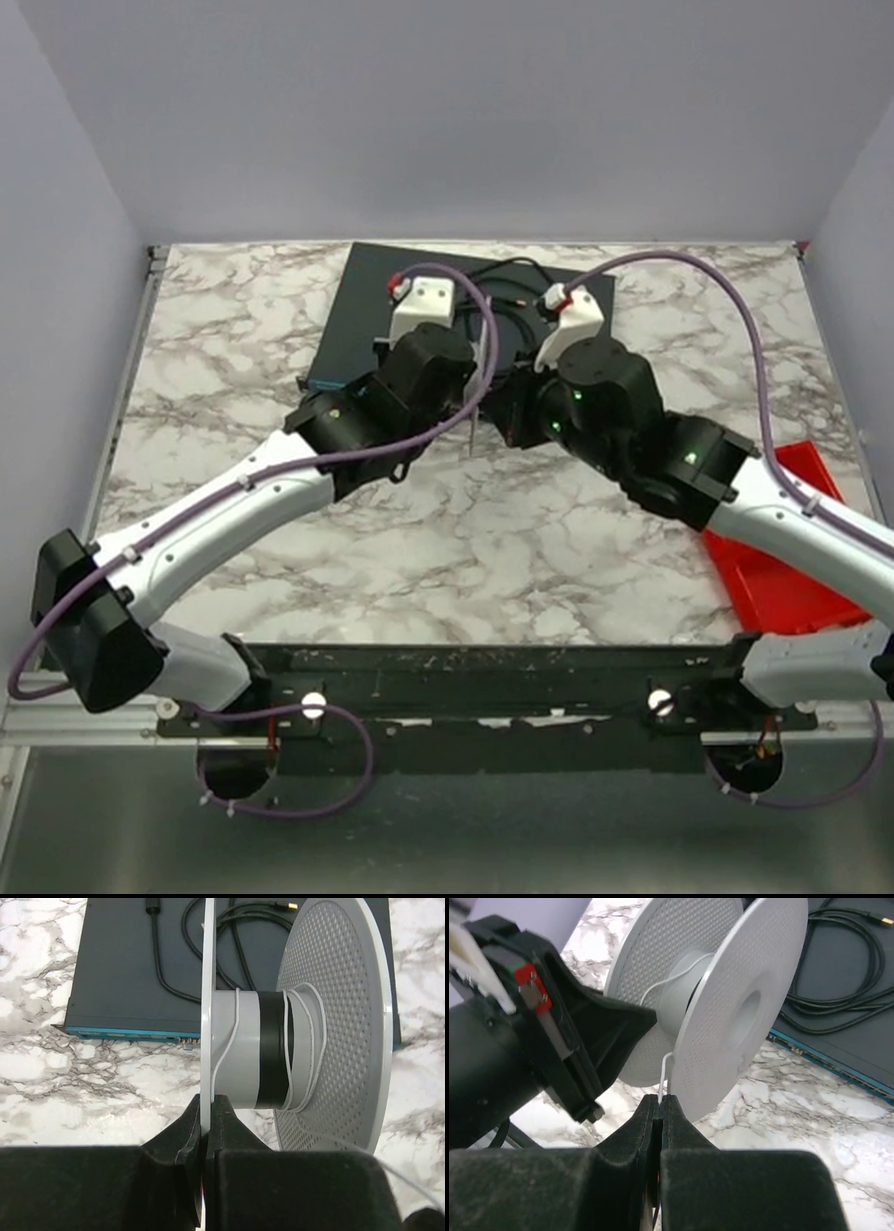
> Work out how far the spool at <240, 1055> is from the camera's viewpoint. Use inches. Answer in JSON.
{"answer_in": 5.9}
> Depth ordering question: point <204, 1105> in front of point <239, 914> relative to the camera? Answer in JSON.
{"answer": true}
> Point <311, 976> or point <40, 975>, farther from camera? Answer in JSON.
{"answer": "point <40, 975>"}
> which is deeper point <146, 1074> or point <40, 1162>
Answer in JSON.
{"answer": "point <146, 1074>"}
